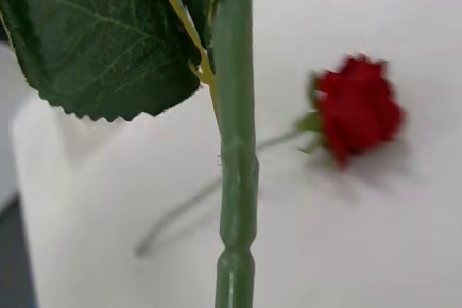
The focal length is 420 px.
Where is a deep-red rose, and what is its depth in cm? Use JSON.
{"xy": [356, 108], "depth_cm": 31.1}
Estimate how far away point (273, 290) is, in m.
0.342
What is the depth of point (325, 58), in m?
0.444
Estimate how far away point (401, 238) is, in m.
0.300
